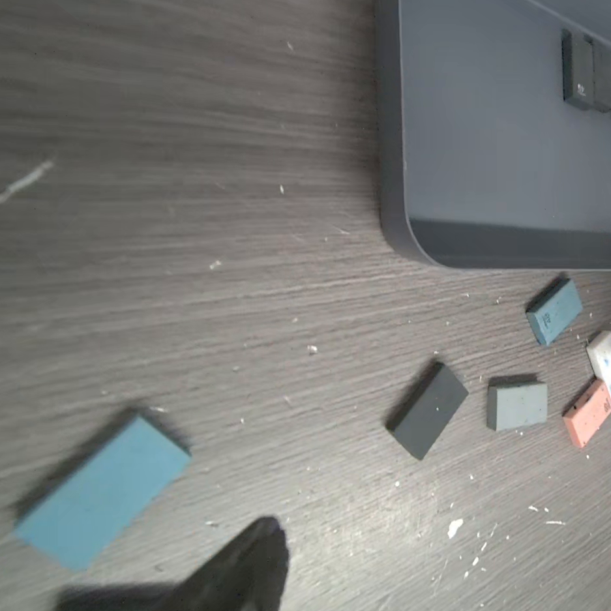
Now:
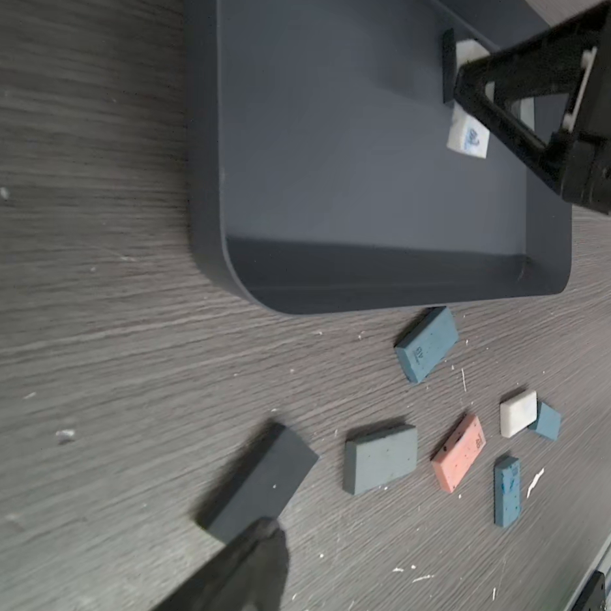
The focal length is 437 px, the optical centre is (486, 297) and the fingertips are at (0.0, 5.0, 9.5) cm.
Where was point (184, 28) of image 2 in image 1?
[376, 69]
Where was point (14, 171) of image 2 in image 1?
[287, 176]
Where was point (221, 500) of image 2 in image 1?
[400, 414]
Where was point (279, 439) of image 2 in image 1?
[438, 375]
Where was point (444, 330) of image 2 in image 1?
[569, 301]
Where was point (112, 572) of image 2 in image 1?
[337, 450]
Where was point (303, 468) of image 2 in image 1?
[457, 401]
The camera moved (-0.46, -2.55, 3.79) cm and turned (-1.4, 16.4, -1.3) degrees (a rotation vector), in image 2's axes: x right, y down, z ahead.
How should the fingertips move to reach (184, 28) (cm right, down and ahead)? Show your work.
In image 1: (376, 69)
Lens distortion: small
Without the rotation = (376, 69) rotated by (1.4, -16.4, 1.3) degrees = (232, 21)
Disparity in x = 232 − 184 = 48 px
Pixels from centre = 232 − 486 = -254 px
Depth = (focal length × move right − pixels from centre × move ahead) / disparity = (437 × (-0.46) − (-254) × 3.79) / 48 = (-201.02 − (-962.66)) / 48 = 761.64 / 48 = 15.9 cm
Right of the camera ≈ -11.1 cm
Down from the camera ≈ -9.2 cm
From the fingertips = (right, down, depth) − fingertips = (-11.1, -9.2, 15.9) − (0.0, 5.0, 9.5) = (-11.1, -14.2, 6.4) cm
Would the fingertips close on that exact spot? no
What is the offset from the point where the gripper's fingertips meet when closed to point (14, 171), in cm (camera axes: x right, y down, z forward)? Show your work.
In image 1: (287, 176)
Lens distortion: small
Without the rotation = (287, 176) rotated by (1.4, -16.4, 1.3) degrees = (109, 131)
Disparity in x = 109 − 14 = 95 px
Pixels from centre = 109 − 486 = -377 px
Depth = (focal length × move right − pixels from centre × move ahead) / disparity = (437 × (-0.46) − (-377) × 3.79) / 95 = (-201.02 − (-1428.83)) / 95 = 1227.81 / 95 = 12.9 cm
Right of the camera ≈ -14.0 cm
Down from the camera ≈ -3.5 cm
From the fingertips = (right, down, depth) − fingertips = (-14.0, -3.5, 12.9) − (0.0, 5.0, 9.5) = (-14.0, -8.5, 3.4) cm
Would the fingertips close on that exact spot? no
